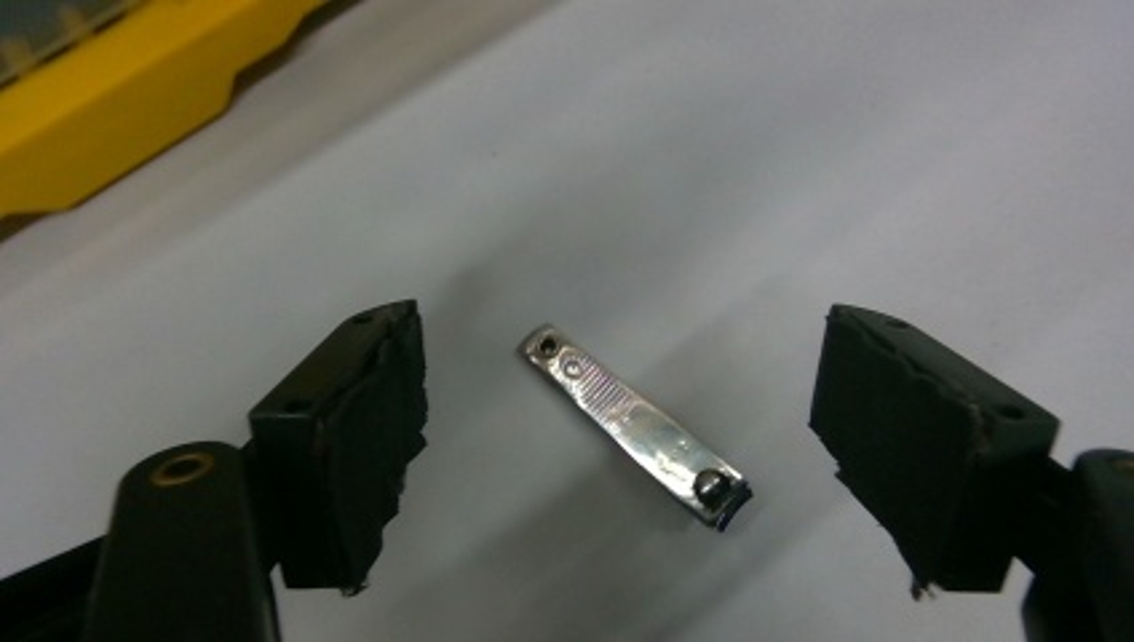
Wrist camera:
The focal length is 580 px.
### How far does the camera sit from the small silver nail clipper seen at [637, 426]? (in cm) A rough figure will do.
13 cm.

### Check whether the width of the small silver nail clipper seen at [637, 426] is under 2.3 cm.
Yep.

